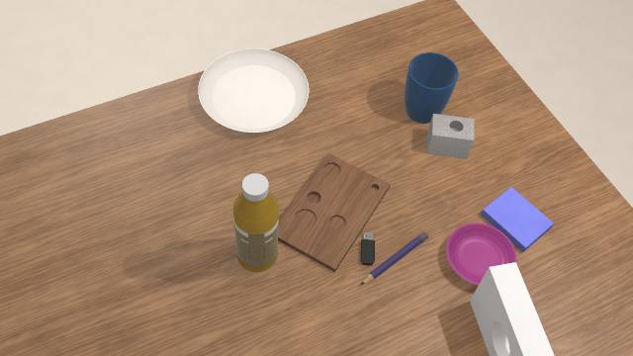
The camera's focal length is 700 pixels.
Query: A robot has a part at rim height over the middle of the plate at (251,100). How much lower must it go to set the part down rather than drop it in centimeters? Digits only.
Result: 1.7
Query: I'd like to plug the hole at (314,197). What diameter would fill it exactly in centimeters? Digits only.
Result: 2.0
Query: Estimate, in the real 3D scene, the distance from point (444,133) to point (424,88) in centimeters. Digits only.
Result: 7.2
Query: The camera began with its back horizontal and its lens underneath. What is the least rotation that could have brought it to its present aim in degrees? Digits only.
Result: 34
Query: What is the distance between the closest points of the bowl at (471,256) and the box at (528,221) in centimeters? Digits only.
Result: 1.0
